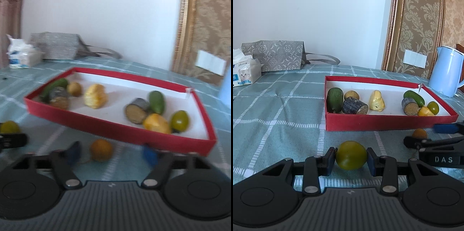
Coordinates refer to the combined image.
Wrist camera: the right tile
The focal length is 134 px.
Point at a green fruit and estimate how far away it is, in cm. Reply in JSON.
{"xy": [351, 155], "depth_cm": 13.0}
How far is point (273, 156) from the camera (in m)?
0.152
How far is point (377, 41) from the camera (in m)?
0.722
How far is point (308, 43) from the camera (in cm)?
68.1
